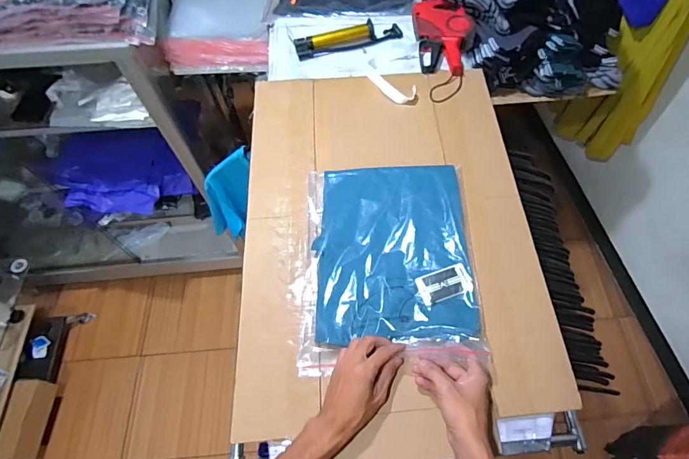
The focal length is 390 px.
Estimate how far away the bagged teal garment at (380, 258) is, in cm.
66.8
